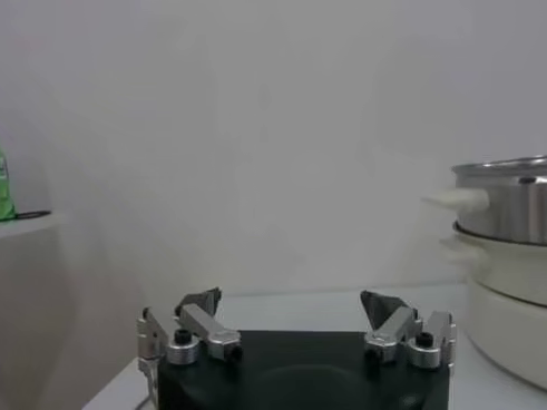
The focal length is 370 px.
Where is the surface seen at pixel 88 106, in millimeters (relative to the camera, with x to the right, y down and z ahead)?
(-372, -198, 739)

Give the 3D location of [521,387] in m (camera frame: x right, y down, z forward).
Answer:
(0.251, 0.184, 0.362)

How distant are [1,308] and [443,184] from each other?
99.2cm

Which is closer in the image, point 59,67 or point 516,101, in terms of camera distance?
point 516,101

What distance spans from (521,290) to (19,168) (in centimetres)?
91.4

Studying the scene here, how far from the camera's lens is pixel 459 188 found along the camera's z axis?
41.7cm

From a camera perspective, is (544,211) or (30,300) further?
(30,300)

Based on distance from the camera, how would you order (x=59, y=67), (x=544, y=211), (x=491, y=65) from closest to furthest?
1. (x=544, y=211)
2. (x=491, y=65)
3. (x=59, y=67)

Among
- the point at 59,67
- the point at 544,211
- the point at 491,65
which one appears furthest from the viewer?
the point at 59,67

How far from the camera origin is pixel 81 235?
0.78m

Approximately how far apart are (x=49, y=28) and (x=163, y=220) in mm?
442

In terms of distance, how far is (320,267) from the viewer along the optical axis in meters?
0.70

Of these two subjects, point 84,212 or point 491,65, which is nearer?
point 491,65

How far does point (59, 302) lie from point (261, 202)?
0.52m

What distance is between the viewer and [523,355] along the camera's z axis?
0.35 metres

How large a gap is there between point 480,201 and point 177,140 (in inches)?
21.22

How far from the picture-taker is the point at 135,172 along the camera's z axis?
740mm

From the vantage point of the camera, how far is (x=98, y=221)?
2.530 ft

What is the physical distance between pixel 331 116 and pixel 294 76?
0.321 ft

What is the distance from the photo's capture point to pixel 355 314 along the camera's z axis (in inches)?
22.89

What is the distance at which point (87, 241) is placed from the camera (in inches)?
30.79

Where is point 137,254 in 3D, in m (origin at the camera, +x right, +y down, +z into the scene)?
(-0.283, 0.103, 0.766)

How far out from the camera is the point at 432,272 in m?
0.66
